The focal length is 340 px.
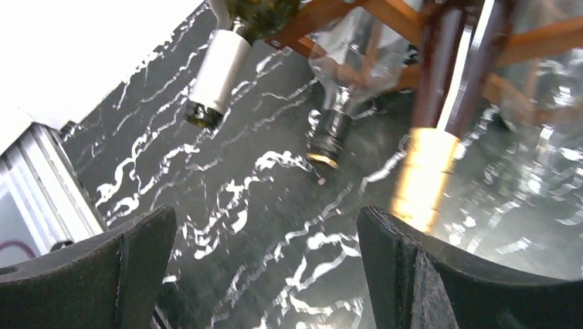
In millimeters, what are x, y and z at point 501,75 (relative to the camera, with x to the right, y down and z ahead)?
(163, -69, 264)

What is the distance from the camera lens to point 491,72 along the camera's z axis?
8.34 inches

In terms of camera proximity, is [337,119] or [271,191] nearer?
[337,119]

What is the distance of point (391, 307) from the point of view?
4.13 inches

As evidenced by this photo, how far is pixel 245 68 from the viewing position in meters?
0.425

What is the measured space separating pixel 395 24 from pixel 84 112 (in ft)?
1.444

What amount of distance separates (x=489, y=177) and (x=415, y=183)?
16.4 cm

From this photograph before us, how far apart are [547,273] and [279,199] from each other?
254mm

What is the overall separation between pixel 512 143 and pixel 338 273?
211mm

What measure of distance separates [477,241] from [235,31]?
280 mm

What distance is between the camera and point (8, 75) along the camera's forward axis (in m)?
0.416

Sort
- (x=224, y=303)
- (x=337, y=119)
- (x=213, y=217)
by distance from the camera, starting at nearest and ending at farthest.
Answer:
1. (x=337, y=119)
2. (x=224, y=303)
3. (x=213, y=217)

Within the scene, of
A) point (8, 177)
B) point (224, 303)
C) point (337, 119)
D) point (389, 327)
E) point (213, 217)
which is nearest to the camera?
point (389, 327)

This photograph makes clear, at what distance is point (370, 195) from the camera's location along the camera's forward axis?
13.60 inches

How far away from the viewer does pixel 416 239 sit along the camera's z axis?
9.9 centimetres

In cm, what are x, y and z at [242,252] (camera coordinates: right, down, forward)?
(-5.4, 9.6, 36.3)

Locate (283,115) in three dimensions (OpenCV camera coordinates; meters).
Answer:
(-0.010, -0.057, 0.394)

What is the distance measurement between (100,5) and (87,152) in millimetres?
194

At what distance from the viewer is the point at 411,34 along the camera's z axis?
0.253m

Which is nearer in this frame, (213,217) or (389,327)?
(389,327)

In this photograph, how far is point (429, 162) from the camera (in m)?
0.204

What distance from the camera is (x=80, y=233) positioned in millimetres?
424

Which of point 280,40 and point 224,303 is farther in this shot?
point 224,303
